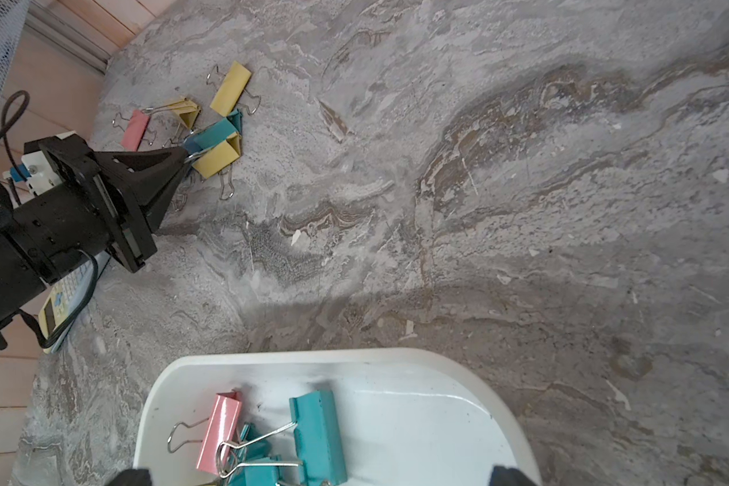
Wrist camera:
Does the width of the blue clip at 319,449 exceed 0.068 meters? nope
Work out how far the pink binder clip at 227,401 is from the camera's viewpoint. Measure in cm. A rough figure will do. 28 centimeters
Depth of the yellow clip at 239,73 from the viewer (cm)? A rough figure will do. 40 centimeters
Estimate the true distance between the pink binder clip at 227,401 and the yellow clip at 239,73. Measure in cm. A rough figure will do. 30 centimeters
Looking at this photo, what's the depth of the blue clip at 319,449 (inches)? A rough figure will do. 9 inches
